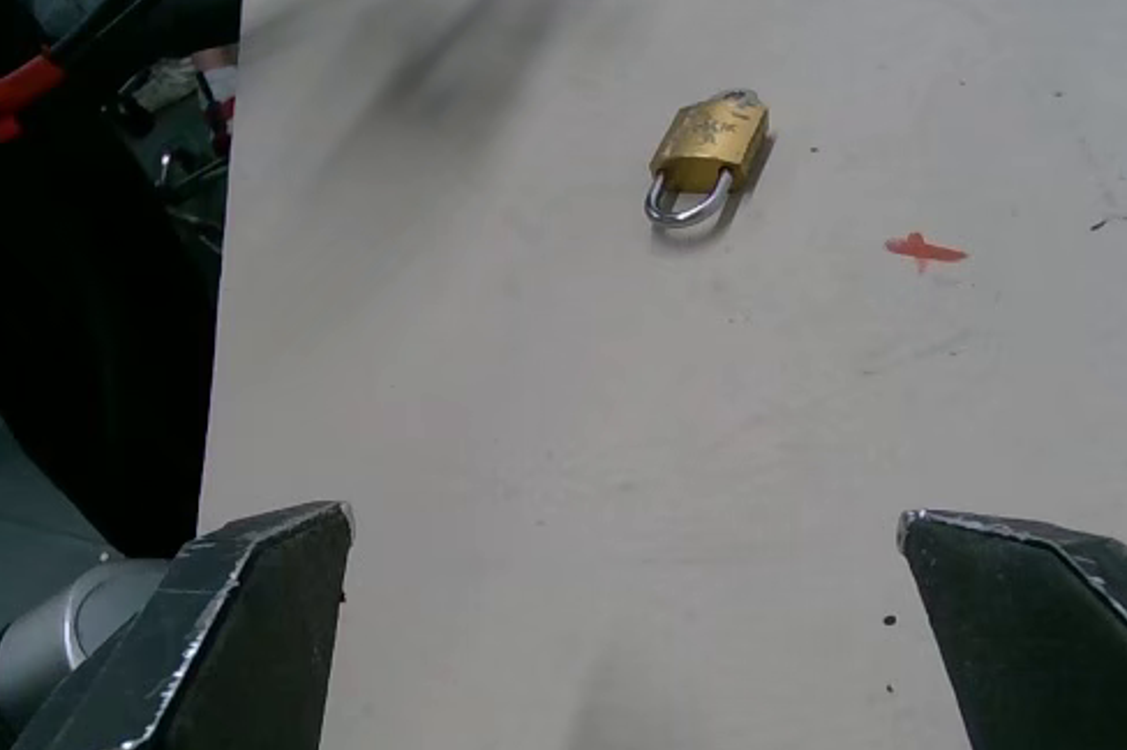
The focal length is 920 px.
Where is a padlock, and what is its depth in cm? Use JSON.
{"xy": [707, 151], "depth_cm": 22.2}
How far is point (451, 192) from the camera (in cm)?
26.6
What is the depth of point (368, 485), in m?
0.21
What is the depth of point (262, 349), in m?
0.25
